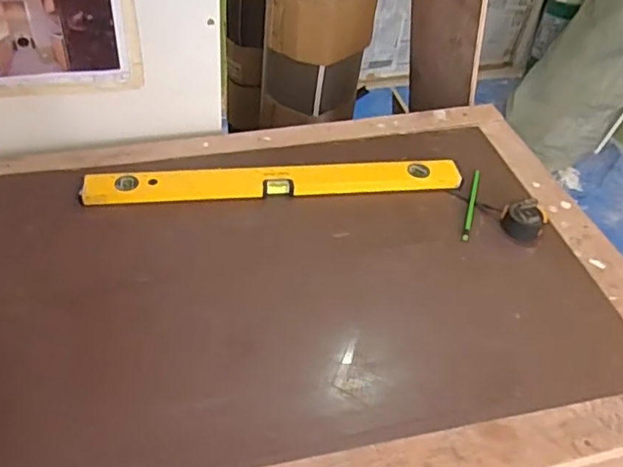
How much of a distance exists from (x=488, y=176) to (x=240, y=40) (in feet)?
3.178

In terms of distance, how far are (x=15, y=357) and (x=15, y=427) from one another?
0.090m

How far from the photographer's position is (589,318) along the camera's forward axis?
841 mm

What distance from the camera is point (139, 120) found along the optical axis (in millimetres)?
1001

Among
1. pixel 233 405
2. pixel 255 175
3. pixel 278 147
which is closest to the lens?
pixel 233 405

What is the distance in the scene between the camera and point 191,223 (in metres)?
0.868

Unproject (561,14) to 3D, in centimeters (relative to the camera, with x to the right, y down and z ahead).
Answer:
(101.5, -89.6, 248.7)

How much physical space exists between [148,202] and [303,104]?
0.689 metres

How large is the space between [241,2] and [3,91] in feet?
2.947

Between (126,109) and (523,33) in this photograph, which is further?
(523,33)

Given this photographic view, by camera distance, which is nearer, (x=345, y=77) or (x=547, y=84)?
(x=345, y=77)

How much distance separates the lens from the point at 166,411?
0.670m

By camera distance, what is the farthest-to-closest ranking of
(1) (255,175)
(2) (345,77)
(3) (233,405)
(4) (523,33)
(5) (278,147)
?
(4) (523,33) > (2) (345,77) > (5) (278,147) > (1) (255,175) > (3) (233,405)

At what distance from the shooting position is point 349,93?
155.9cm

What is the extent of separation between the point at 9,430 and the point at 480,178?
783 millimetres

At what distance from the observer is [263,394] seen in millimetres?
705

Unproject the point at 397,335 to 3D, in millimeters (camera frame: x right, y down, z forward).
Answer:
(114, 135, 794)

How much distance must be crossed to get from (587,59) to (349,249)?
1.705 m

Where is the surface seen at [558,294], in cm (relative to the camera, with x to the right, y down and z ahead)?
(34.8, 8.6, 86.2)

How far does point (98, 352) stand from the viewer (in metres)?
0.707

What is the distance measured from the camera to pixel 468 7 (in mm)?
1110

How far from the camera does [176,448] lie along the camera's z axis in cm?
64.9

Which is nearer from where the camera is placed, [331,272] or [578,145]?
[331,272]
